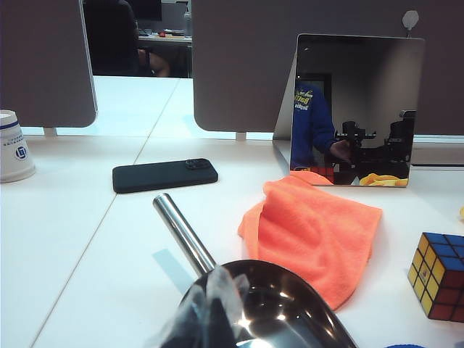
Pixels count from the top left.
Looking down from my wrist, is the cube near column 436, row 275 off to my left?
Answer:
no
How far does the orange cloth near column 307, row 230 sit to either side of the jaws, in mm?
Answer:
86 mm to the right
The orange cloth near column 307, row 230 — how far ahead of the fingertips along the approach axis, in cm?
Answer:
about 24 cm
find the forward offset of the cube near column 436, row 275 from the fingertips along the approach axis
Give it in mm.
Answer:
about 151 mm
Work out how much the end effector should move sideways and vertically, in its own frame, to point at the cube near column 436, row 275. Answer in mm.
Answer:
184 mm to the right / 143 mm down
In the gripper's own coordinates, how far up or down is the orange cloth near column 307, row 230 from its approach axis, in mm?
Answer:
159 mm down
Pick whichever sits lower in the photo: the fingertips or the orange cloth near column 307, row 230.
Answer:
the fingertips
